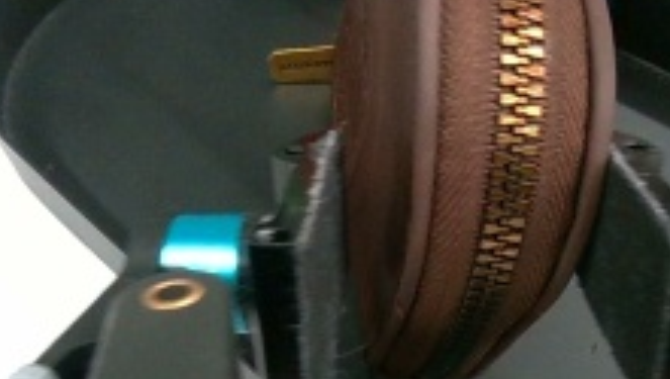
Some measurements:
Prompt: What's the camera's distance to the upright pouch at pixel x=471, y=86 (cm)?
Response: 8.0 cm

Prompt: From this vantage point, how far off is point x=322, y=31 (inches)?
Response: 8.5 in

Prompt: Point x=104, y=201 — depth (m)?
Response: 0.176 m

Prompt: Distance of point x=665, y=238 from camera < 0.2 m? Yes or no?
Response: yes

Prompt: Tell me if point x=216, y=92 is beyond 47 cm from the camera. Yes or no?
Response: no

